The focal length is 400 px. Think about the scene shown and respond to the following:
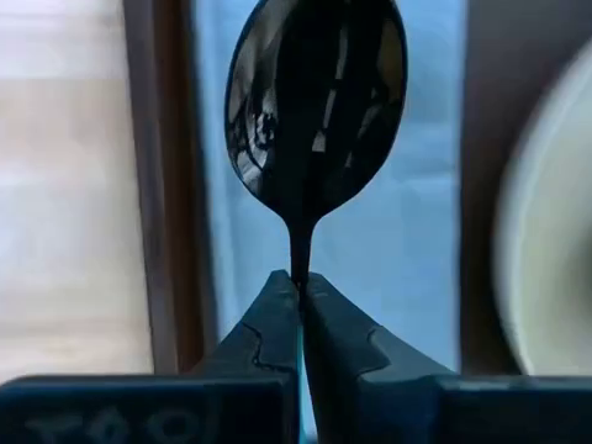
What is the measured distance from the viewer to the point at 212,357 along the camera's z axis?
63 millimetres

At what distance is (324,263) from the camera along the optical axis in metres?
0.189

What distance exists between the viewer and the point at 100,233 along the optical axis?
0.560 ft

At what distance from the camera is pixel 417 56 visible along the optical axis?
0.188 m

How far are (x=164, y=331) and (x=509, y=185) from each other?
171mm

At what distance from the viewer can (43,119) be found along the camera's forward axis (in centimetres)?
15.9

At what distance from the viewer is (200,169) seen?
6.65 inches

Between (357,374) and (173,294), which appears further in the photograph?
(173,294)

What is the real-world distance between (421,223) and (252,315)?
0.141 metres

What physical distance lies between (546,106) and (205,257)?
0.169m

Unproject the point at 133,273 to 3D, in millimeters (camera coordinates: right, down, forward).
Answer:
(-74, 23, 176)

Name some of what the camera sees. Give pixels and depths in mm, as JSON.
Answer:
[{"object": "napkin", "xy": [411, 234], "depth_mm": 199}, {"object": "shiny spoon", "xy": [313, 104], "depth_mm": 89}]

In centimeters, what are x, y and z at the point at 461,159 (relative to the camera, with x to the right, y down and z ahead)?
(8.3, -3.1, 20.7)

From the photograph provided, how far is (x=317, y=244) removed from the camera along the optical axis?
0.187 m

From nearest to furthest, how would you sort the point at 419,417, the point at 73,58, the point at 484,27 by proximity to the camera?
the point at 419,417 → the point at 73,58 → the point at 484,27

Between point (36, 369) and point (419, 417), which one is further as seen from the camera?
point (36, 369)

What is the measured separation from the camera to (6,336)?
0.548 feet

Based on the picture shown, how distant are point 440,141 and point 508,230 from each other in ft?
0.168
